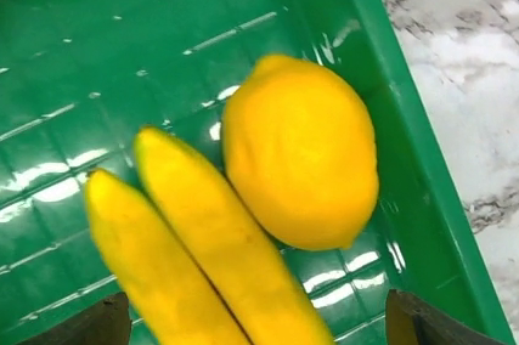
[request] The long orange-yellow fruit near (199, 204) closer than 1 inch to the fingertips? Answer yes or no.
[reply] No
[request] am i left of the green tray near (33, 83)
Answer yes or no.
[reply] No
[request] The round yellow fruit near (300, 156) is how far from the camera?
[reply] 7.2 inches
[request] What is the depth gap between the gripper fingertips and the green tray near (33, 83), along the approach direction only?
[reply] 4.8 inches
[request] In this picture, the round yellow fruit near (300, 156) is left of the gripper or right?
[reply] Right
